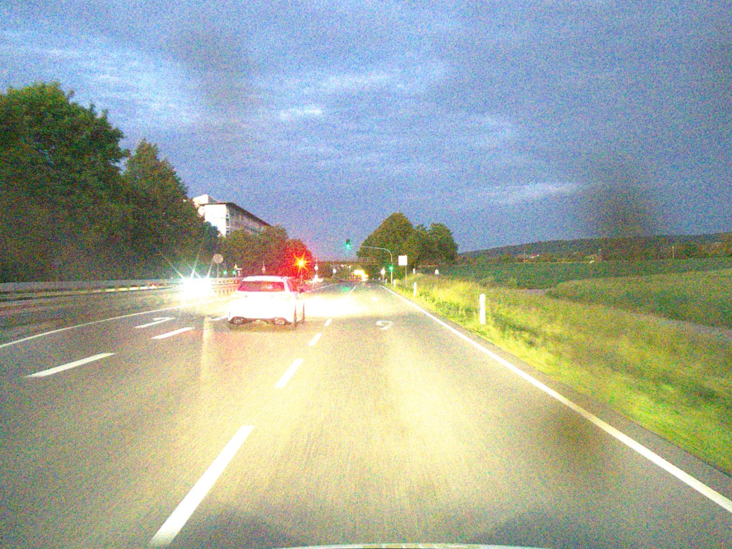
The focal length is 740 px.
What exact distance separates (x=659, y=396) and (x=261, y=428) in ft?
16.5

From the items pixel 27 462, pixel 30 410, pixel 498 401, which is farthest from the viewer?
pixel 498 401

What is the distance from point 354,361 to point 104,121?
44574mm

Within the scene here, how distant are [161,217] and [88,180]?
2218cm

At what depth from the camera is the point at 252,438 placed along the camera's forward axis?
700cm

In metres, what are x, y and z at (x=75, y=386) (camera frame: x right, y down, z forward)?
(-3.92, 1.44, 10.09)

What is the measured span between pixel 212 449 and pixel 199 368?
569 cm

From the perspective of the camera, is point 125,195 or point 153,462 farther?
point 125,195

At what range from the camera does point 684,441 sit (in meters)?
6.80

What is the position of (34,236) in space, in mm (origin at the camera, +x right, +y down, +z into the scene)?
(-18829, -2053, 42451)

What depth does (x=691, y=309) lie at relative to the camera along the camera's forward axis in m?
25.9

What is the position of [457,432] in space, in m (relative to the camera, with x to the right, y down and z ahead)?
(0.89, 1.48, 7.24)

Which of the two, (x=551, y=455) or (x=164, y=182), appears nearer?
(x=551, y=455)

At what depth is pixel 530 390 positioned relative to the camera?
9889 millimetres

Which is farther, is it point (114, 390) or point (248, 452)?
point (114, 390)

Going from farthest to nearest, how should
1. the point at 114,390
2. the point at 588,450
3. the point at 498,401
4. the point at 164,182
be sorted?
the point at 164,182 > the point at 114,390 > the point at 498,401 > the point at 588,450

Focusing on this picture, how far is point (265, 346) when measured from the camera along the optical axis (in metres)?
15.8

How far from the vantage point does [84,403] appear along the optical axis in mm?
8898

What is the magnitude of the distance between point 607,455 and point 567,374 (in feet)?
15.7

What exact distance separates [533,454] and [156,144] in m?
72.6

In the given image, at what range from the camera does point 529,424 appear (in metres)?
7.74

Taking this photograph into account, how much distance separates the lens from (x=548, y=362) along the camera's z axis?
501 inches

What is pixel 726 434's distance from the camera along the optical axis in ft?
22.3
